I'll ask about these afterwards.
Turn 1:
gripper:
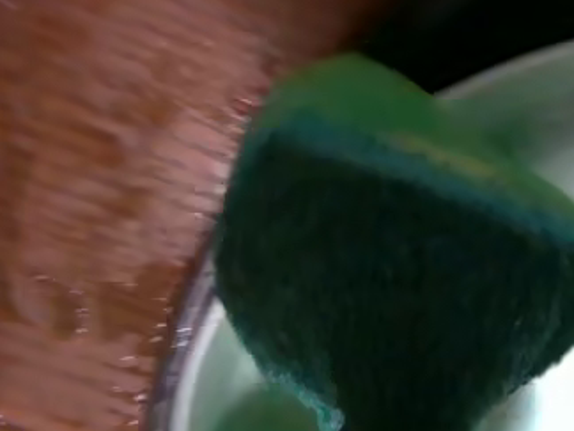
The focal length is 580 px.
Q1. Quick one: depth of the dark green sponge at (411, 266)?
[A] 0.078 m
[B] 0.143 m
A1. A

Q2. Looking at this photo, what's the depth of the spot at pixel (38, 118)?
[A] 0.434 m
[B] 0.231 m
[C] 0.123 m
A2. C

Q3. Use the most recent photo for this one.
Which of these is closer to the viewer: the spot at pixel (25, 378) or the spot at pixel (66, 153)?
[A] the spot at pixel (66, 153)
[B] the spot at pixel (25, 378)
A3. A

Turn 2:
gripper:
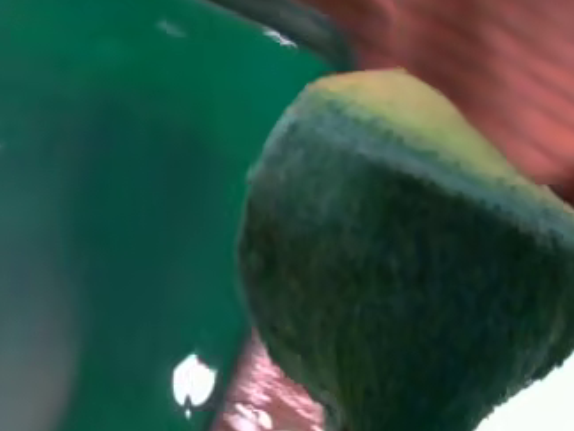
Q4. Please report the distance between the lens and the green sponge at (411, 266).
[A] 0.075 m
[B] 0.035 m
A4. A

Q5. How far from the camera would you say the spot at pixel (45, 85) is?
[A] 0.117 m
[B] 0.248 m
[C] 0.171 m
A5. B

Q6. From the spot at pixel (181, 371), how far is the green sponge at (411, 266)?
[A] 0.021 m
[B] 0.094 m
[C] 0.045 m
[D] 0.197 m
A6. D

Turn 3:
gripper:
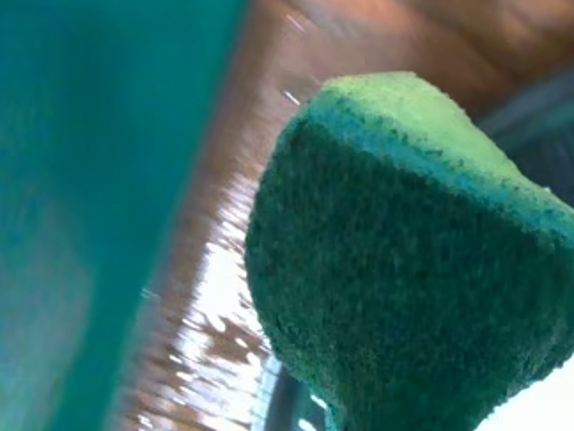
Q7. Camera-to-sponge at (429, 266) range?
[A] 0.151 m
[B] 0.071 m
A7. B

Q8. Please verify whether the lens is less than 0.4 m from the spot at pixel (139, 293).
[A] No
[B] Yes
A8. B

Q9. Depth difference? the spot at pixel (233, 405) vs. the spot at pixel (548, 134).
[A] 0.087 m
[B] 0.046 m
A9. B

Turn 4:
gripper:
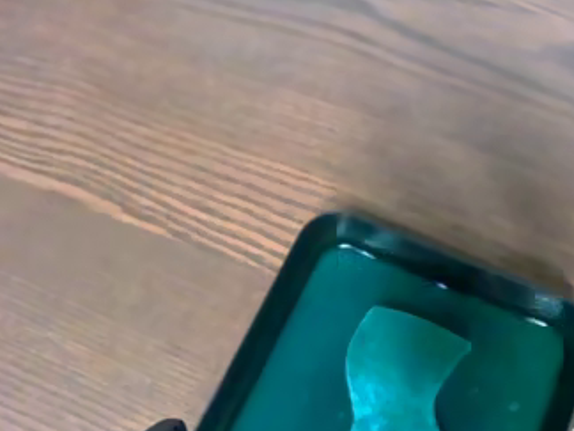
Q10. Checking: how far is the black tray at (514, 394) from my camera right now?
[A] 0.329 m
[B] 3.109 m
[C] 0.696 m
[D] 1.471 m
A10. A

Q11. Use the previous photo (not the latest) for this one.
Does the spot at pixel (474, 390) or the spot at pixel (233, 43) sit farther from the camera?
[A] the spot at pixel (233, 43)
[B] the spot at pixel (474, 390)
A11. A

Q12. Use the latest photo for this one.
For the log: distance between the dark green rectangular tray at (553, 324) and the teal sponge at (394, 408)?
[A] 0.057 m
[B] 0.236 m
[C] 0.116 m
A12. C

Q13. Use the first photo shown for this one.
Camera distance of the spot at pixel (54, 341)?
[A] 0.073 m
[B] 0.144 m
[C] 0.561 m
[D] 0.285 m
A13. B

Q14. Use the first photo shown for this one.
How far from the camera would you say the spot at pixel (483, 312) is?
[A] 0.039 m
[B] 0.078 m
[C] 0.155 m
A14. B

